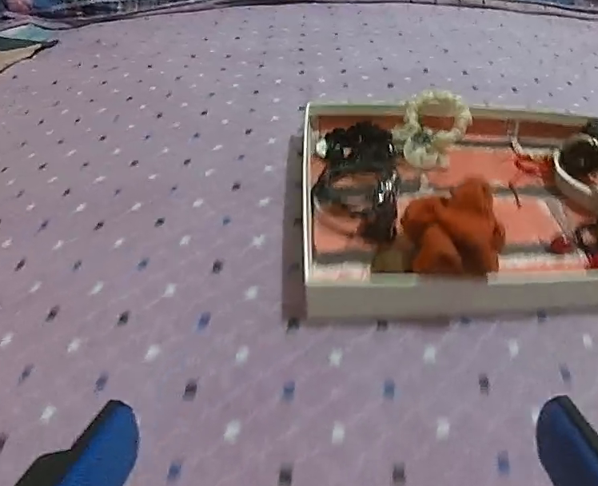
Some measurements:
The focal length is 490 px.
Prompt: Who is nearer to the camera, the surface at x=69, y=209 or the surface at x=224, y=397?
A) the surface at x=224, y=397
B) the surface at x=69, y=209
Response: A

Prompt: Who is nearer to the camera, the surface at x=435, y=99 or the surface at x=106, y=114?
A) the surface at x=435, y=99
B) the surface at x=106, y=114
Response: A

Prompt: Who is nearer to the camera, the surface at x=34, y=345 or the surface at x=477, y=406?
A) the surface at x=477, y=406
B) the surface at x=34, y=345
Response: A

Prompt: Estimate how far from the lens the surface at x=165, y=449 is.
A) 0.152 m
B) 0.102 m
C) 0.340 m
D) 0.228 m
Response: D

